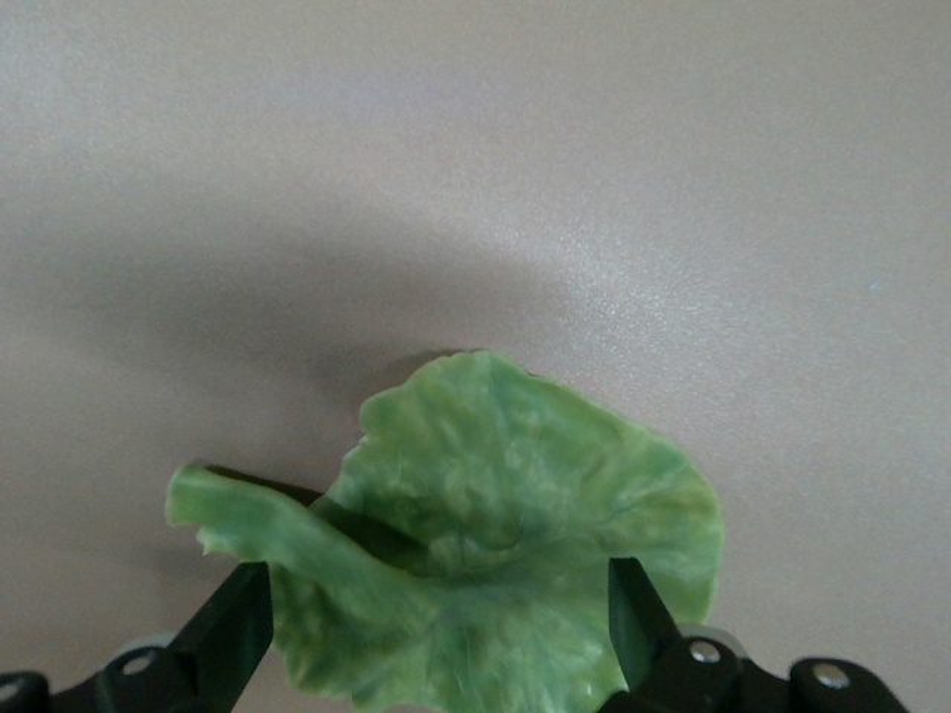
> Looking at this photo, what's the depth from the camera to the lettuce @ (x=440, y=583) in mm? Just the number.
152
